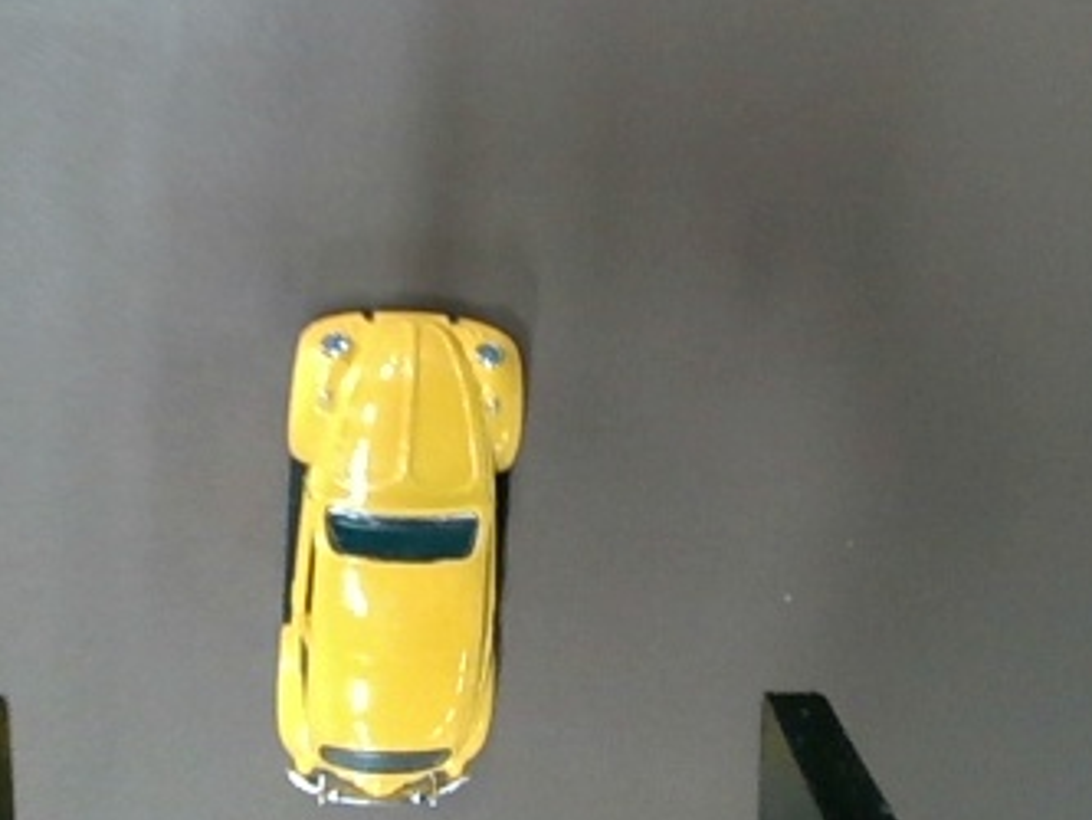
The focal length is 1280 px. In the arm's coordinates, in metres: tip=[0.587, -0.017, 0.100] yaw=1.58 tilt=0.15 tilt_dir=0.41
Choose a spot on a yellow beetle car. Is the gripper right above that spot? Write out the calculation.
Yellow beetle car: pixel (404, 434)
Where the gripper would land: (390, 467)
Gap right in the picture: about 0.003 m
Gap up in the picture: about 0.006 m
Picture right, in the arm's axes = (cos(yaw), sin(yaw)) = (cos(1.58), sin(1.58)) = (-0.009, 1.000)
Picture up, in the arm's axes = (-sin(yaw), cos(yaw)) = (-1.000, -0.009)
Move = gap right * picture right + gap up * picture up = 0.003 * (-0.009, 1.000) + 0.006 * (-1.000, -0.009) = (-0.006, 0.003) m
Goal = tip + move = (0.587, -0.017) + (-0.006, 0.003) = (0.581, -0.014) m
Length of the move = sqrt((-0.006)^2 + 0.003^2) = 0.007 m
Lined up (within 0.02 m)? 0.007 < 0.02, so yes
